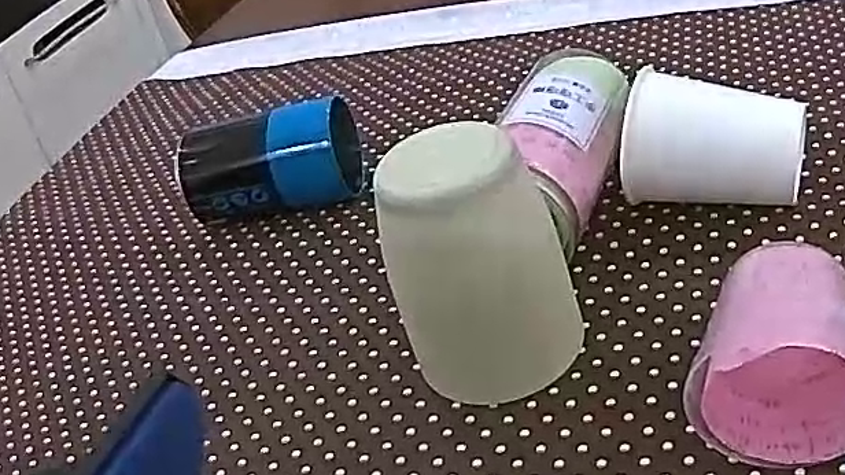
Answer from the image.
### Please report the distance between the lens and the white cup at (x=708, y=140). [cm] No need to be exact.
roughly 41 cm

### Work out how far the pink cup at (x=778, y=375) is from the camera's viewpoint. [cm] No need to be exact.
roughly 28 cm

### In the real world, how long is the white cup at (x=708, y=140)? [cm] No need to be exact.
roughly 9 cm

### Kindly provide the distance between the white cup at (x=708, y=140) and the pink-green cup at (x=571, y=122). [cm] No need to be exact.
roughly 7 cm

